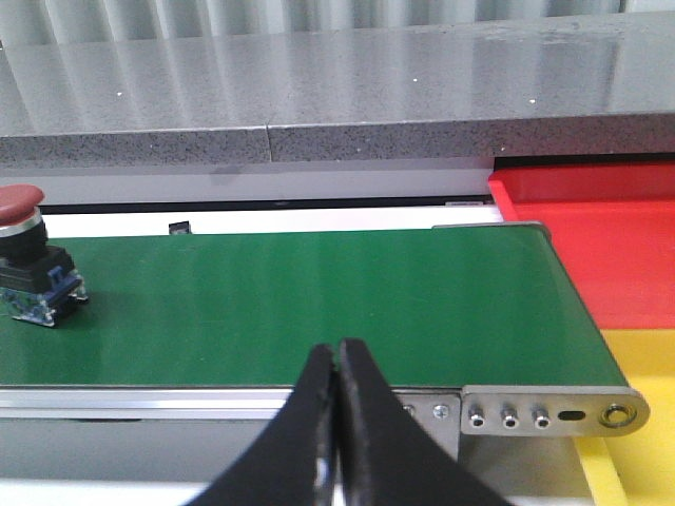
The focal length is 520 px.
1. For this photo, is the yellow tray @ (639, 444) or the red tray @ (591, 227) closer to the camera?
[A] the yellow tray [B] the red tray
A
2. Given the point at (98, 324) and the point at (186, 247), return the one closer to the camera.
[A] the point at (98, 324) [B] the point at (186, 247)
A
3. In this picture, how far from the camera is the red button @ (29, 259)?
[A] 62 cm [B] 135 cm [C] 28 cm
C
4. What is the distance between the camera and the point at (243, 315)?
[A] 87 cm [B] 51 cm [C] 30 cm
C
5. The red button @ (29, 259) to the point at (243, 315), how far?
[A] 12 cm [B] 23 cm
A
